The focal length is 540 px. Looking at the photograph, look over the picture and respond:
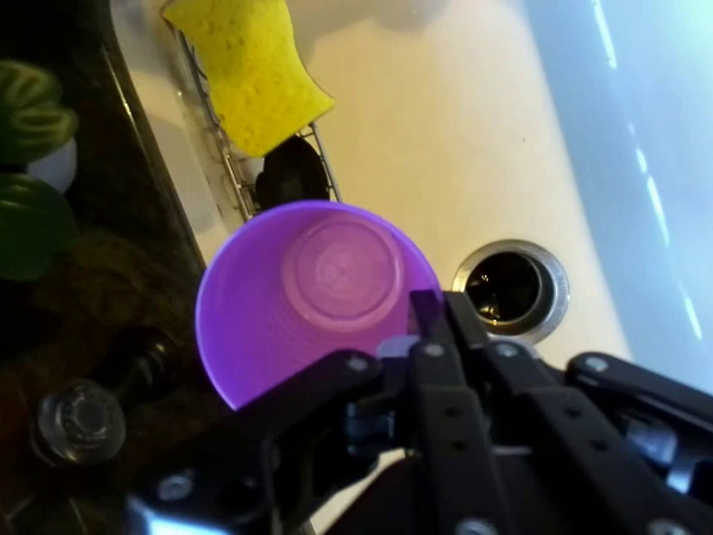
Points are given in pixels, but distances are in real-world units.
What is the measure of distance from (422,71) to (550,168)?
15.3cm

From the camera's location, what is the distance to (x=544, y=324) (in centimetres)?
55.9

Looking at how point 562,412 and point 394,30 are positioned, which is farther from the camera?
point 394,30

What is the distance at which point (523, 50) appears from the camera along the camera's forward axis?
50.8cm

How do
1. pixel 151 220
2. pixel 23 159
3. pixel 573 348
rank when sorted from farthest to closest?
pixel 573 348 > pixel 151 220 > pixel 23 159

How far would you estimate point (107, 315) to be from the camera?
347 mm

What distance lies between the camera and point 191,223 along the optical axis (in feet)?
1.147

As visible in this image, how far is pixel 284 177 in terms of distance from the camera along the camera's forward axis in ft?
1.327

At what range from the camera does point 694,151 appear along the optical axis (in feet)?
1.656

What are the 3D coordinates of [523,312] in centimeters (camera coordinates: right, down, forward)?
(17.1, 4.6, 56.9)

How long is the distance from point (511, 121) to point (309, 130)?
7.95 inches

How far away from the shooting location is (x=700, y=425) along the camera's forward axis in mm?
102

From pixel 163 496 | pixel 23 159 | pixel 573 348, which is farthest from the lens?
pixel 573 348

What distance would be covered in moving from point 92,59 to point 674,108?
476 mm

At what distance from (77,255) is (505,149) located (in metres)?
0.385

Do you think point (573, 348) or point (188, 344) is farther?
point (573, 348)

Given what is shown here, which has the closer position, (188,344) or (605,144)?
(188,344)

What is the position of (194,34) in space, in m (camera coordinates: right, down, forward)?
(-0.109, -0.156, 0.363)

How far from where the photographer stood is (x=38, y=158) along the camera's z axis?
0.260m

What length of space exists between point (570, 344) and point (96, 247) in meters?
0.447

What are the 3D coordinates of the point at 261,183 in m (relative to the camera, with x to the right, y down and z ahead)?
(-0.072, -0.064, 0.412)

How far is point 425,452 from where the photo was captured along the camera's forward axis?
0.086 metres

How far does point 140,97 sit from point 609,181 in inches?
16.42
